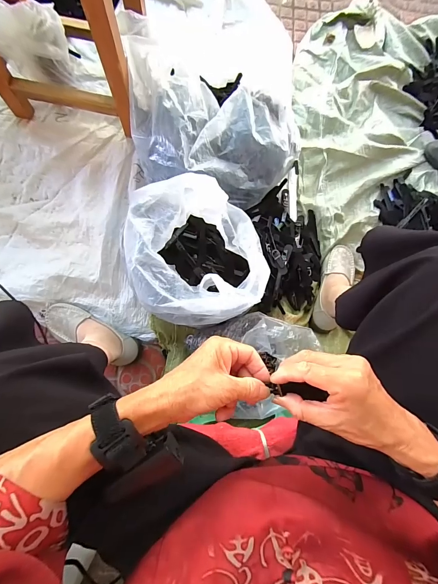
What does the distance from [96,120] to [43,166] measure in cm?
17.9

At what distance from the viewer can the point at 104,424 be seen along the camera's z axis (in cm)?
23.0

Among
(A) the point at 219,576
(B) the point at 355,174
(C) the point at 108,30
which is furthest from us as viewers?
(B) the point at 355,174

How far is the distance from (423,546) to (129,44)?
906mm

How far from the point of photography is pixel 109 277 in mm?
660

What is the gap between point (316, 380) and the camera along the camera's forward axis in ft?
0.79

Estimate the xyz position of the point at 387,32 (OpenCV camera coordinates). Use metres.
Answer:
(0.481, -0.739, 0.802)

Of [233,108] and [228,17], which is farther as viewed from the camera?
[228,17]

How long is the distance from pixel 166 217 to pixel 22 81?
49.9cm

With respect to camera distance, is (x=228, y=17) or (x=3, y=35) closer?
(x=3, y=35)

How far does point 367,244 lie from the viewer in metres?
0.48

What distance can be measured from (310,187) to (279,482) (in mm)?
687

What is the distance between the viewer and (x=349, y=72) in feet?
2.64

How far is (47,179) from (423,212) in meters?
0.95

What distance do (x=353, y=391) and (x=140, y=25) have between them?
76.7cm

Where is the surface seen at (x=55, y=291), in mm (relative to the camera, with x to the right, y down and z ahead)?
(-367, -2, 633)

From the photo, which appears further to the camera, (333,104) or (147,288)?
(333,104)

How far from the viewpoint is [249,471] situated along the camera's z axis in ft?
1.02

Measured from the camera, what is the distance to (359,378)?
0.755ft

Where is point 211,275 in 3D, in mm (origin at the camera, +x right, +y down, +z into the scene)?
(-15, -32, 555)

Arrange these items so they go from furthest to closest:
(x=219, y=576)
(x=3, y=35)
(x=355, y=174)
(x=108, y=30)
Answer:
1. (x=355, y=174)
2. (x=3, y=35)
3. (x=108, y=30)
4. (x=219, y=576)

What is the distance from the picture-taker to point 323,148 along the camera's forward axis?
73.6cm

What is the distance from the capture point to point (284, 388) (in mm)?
276
